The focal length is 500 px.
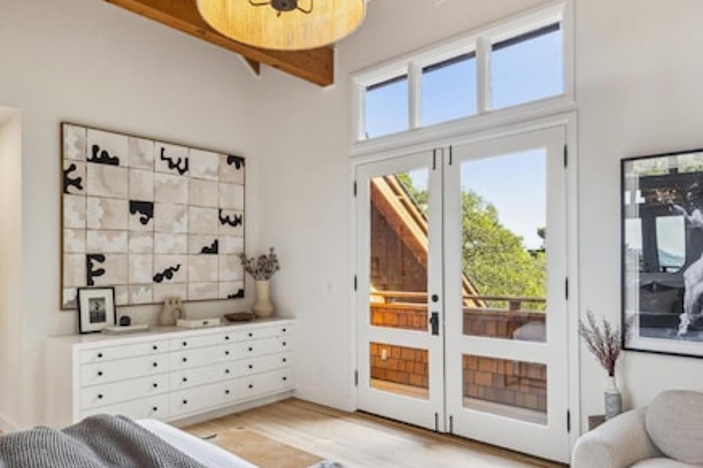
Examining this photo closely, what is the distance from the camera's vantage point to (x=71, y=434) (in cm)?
184

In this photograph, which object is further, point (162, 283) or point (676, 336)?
point (162, 283)

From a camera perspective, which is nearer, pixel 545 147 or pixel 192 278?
pixel 545 147

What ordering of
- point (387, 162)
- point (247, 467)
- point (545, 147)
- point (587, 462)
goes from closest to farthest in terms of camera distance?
point (247, 467) → point (587, 462) → point (545, 147) → point (387, 162)

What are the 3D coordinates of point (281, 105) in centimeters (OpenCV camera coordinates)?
(-72, -128, 501)

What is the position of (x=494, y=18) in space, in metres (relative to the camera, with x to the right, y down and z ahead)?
(1.01, -1.53, 3.70)

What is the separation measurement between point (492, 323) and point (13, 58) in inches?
156

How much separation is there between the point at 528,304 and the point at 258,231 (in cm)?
280

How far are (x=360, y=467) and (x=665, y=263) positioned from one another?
2.19 meters

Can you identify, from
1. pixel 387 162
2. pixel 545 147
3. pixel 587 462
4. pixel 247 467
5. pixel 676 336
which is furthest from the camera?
pixel 387 162

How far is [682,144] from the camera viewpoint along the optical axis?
9.65 ft

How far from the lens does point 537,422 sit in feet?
11.1

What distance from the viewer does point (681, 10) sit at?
2987 mm

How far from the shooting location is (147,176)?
4198 millimetres

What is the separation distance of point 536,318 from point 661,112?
1440 millimetres

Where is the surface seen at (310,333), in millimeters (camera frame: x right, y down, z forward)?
(-405, 959, 4701)

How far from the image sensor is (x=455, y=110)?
390cm

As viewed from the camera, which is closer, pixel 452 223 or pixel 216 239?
pixel 452 223

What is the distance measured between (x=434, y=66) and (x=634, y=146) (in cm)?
165

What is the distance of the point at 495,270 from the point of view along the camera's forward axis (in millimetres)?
3624

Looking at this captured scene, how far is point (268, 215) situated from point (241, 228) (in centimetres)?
31

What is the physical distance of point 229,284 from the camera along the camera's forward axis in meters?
4.86

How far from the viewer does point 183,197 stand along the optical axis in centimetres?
447
